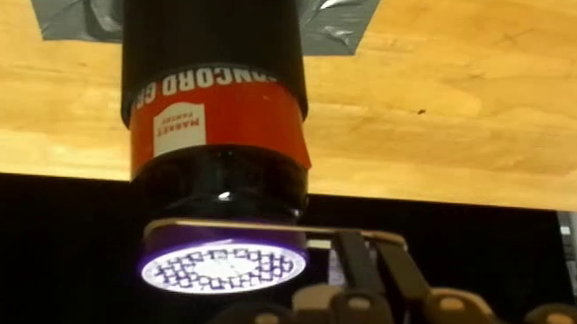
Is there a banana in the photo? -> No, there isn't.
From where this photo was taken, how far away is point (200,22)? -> The estimated depth of point (200,22) from the camera is 10 inches.
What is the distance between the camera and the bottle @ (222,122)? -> The estimated depth of the bottle @ (222,122) from the camera is 9 inches.
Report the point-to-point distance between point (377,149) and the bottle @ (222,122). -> Between point (377,149) and the bottle @ (222,122), the distance is 12 inches.
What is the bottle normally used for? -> It is normally used for holding a drink such as juice.
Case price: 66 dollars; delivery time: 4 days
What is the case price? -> 66 dollars
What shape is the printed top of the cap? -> The top of the cap is round.
